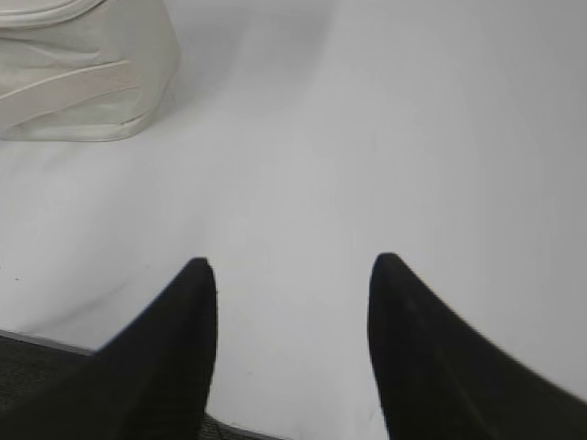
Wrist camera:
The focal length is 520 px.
nearest to cam (the spot at 411,88|the bag): the bag
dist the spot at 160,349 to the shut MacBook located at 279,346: no shut MacBook in view
